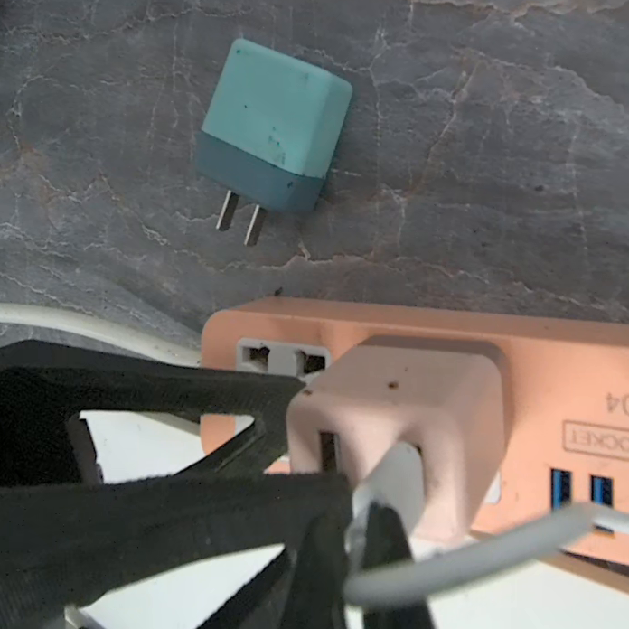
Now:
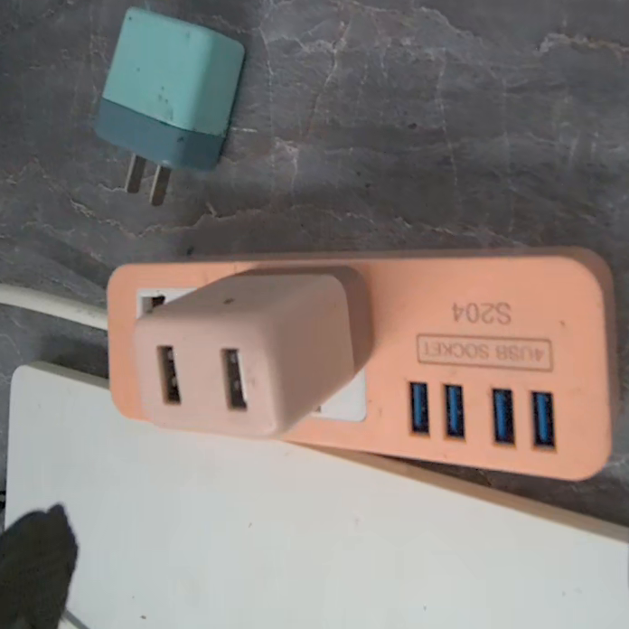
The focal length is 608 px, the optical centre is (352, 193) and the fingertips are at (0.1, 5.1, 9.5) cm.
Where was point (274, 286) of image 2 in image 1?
[434, 370]
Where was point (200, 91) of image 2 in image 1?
[314, 136]
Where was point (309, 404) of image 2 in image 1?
[479, 501]
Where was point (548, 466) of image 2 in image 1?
out of view
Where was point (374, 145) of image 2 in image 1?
[494, 204]
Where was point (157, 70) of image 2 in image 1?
[268, 110]
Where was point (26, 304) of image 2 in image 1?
[98, 335]
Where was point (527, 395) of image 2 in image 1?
out of view
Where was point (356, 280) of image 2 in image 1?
[502, 360]
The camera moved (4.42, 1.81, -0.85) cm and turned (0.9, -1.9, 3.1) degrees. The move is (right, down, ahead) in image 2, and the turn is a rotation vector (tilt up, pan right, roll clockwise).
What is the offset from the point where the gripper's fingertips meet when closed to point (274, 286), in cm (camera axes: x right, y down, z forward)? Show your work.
Match in image 1: (434, 370)
Lens distortion: small
Without the rotation = (434, 370) rotated by (-0.9, 1.9, -3.1) degrees = (465, 376)
Parallax in x = 465 - 274 = 191 px
Pixels from centre = 465 - 352 = 113 px
Depth = (focal length * move right - pixels from centre * move ahead) / parallax = (608 * 4.42 - 113 * (-0.85)) / 191 = (2687.36 - (-96.05)) / 191 = 2783.41 / 191 = 14.6 cm
Right of the camera = (x - centre x) * depth / focal length = (274 - 352) * 14.6 / 608 = -1.9 cm
Down from the camera = (y - centre y) * depth / focal length = (286 - 193) * 14.6 / 608 = 2.2 cm
From the fingertips = (right, down, depth) - fingertips = (-1.9, 2.2, 14.6) - (0.1, 5.1, 9.5) = (-2.0, -2.9, 5.1) cm
Between the fingers? no
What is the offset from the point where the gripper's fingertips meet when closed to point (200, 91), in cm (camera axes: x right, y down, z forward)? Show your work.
Match in image 1: (314, 136)
Lens distortion: small
Without the rotation = (314, 136) rotated by (-0.9, 1.9, -3.1) degrees = (331, 147)
Parallax in x = 331 - 200 = 131 px
Pixels from centre = 331 - 352 = -21 px
Depth = (focal length * move right - pixels from centre * move ahead) / parallax = (608 * 4.42 - (-21) * (-0.85)) / 131 = (2687.36 - 17.85) / 131 = 2669.51 / 131 = 20.4 cm
Right of the camera: about -5.1 cm
Down from the camera: about -3.2 cm
From the fingertips = (right, down, depth) - fingertips = (-5.1, -3.2, 20.4) - (0.1, 5.1, 9.5) = (-5.2, -8.3, 10.9) cm
Between the fingers? no
